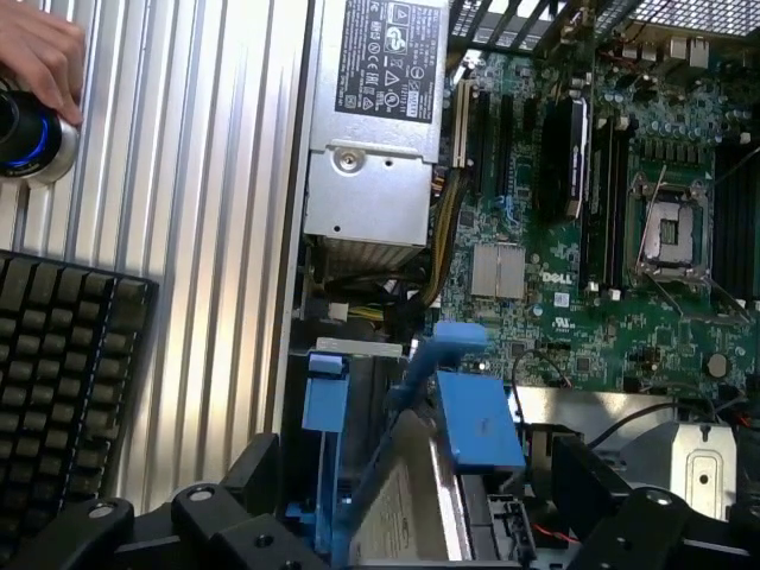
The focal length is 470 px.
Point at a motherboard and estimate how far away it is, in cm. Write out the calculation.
Position in the image: (597, 279)
Edge pixels: (593, 389), (607, 60)
Apparent size = sqrt((607 - 593)^2 + (389 - 60)^2) = 329 px
True size: about 29.0 cm
Distance = focal length * true size / apparent size = 470 * 29.0 / 329 = 41.4 cm
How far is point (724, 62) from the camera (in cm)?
42.0
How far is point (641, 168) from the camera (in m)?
0.411
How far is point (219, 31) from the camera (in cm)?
40.5
